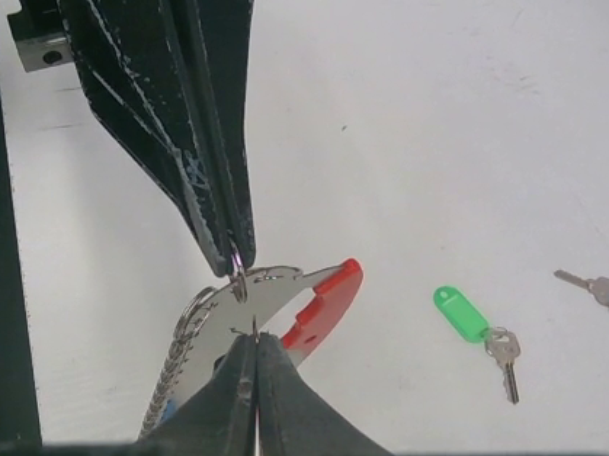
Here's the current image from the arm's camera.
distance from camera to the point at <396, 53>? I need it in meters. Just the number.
0.566

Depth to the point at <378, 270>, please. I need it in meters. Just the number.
0.421

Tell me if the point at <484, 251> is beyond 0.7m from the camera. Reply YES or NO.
NO

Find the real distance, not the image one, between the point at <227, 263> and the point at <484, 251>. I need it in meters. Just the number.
0.324

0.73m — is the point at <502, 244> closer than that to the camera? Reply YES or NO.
YES

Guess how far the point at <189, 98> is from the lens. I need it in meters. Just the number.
0.150

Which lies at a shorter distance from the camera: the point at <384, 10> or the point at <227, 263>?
point at <227, 263>

